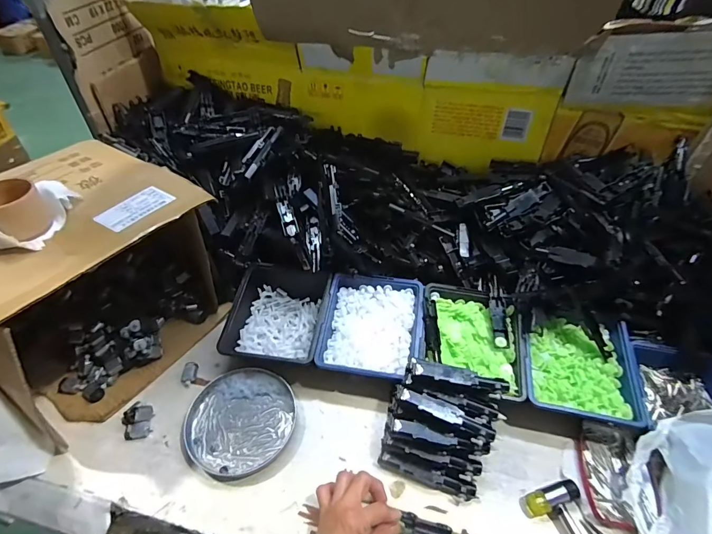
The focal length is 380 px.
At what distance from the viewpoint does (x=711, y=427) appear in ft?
1.519

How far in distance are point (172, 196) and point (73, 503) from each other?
0.395 metres

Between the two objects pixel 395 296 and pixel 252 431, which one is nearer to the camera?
pixel 252 431

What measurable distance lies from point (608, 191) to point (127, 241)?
2.231 feet

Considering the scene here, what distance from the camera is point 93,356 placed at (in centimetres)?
56.7

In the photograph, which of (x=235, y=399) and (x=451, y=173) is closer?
(x=235, y=399)

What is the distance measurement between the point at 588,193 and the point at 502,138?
0.580 feet

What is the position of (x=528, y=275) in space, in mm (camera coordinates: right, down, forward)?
(267, 14, 596)

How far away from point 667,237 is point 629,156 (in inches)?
6.23

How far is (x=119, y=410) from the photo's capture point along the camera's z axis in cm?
53.4

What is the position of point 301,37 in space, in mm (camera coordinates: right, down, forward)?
(-90, -378, 624)

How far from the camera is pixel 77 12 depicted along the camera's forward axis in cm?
57.6

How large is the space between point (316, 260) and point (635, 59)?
546mm

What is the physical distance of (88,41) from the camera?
60.0 centimetres

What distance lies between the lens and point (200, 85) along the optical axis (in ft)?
2.424

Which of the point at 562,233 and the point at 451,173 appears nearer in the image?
the point at 562,233

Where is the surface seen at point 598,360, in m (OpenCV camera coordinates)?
(0.349, 0.134, 0.553)

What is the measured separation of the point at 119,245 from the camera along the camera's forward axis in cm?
44.7

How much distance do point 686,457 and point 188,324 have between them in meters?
0.706

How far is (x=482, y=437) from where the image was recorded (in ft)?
1.485

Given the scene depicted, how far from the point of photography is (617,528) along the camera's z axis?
0.446m
